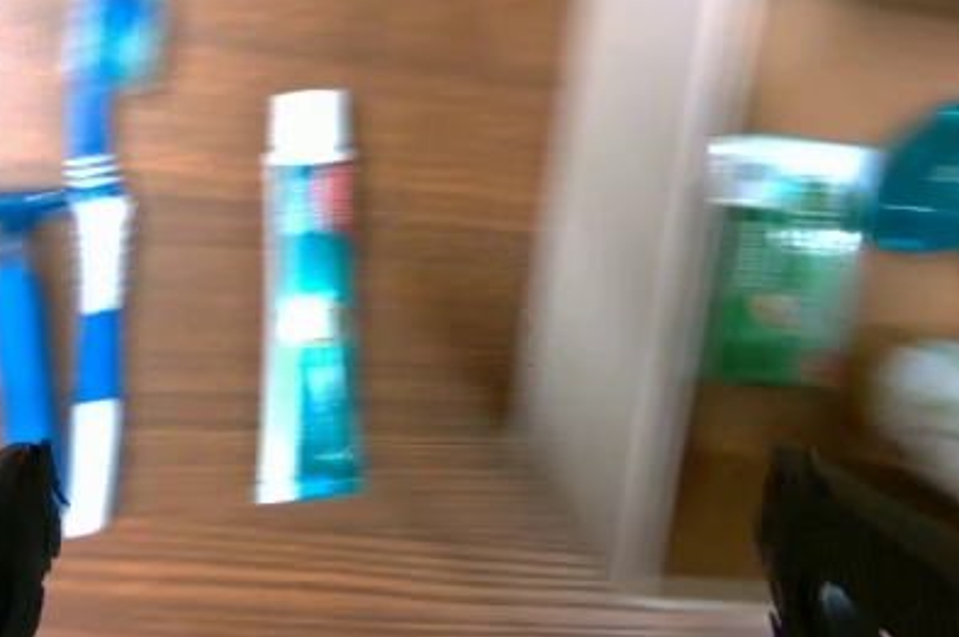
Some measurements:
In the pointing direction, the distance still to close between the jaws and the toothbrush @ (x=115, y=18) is 18 centimeters.
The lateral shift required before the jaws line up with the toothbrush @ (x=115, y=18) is 10 centimeters left.
